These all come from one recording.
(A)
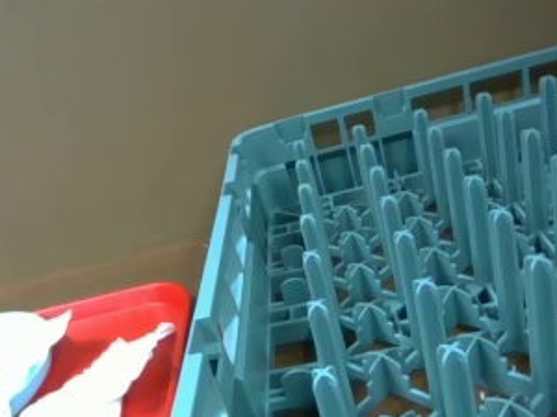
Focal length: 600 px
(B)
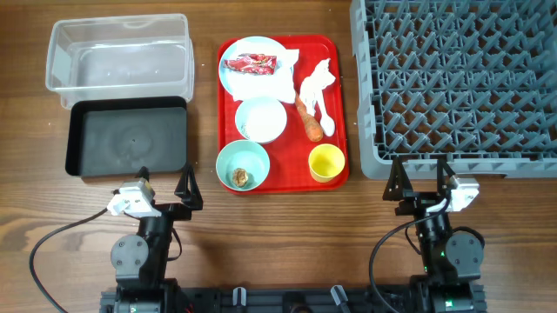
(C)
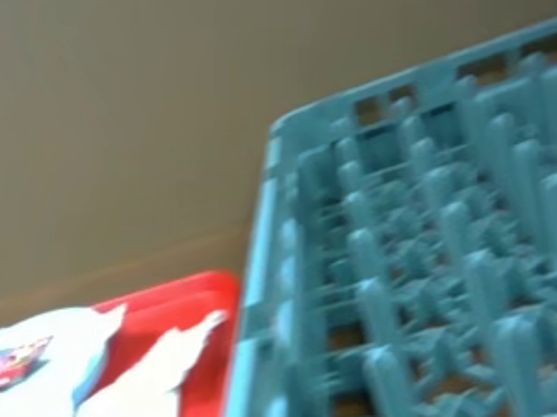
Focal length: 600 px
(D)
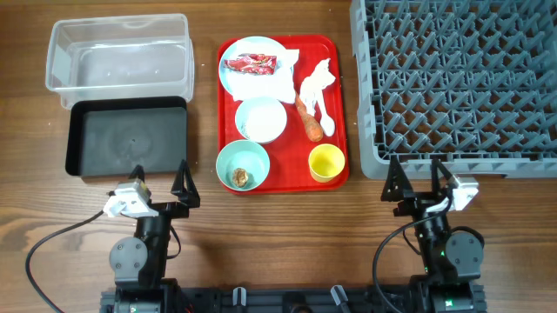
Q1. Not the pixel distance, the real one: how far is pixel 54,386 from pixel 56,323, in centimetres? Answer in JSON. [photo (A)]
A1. {"answer_cm": 5.4}

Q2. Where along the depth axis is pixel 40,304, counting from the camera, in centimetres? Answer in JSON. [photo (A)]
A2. {"answer_cm": 59.3}

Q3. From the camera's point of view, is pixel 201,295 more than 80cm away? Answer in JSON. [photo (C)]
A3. {"answer": false}

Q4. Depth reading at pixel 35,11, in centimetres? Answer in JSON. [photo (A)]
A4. {"answer_cm": 53.9}

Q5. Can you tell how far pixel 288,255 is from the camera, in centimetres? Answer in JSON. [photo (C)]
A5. {"answer_cm": 39.2}

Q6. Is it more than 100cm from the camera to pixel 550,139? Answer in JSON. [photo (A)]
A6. {"answer": false}

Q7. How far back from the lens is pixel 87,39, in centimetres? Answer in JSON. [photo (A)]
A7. {"answer_cm": 54.9}

